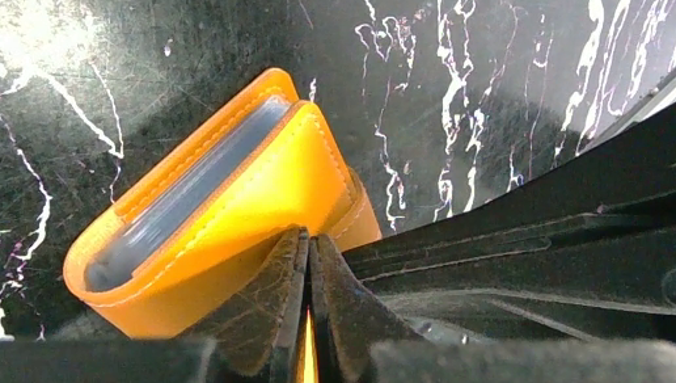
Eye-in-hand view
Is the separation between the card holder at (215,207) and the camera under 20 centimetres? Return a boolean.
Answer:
True
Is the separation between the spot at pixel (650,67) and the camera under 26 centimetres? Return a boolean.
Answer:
False
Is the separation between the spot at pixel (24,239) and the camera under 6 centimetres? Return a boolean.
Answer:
False
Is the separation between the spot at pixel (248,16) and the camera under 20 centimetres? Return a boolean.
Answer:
True
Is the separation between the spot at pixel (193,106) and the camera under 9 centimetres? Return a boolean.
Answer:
False
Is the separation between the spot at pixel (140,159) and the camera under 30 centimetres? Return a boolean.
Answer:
True
